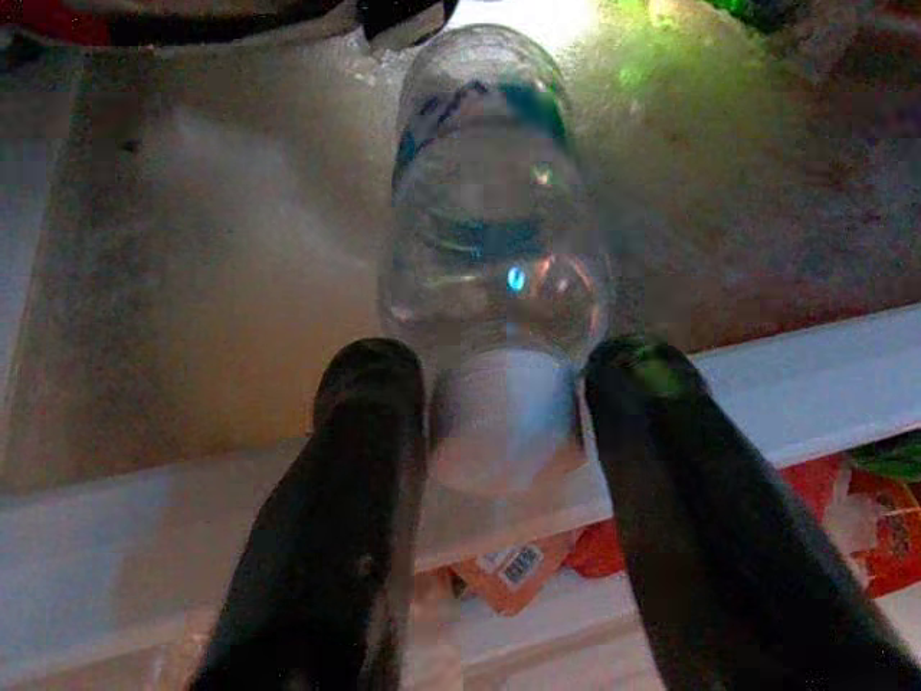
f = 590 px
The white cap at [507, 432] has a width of 1.0 inches.
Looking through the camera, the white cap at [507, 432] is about 3.7 inches away.
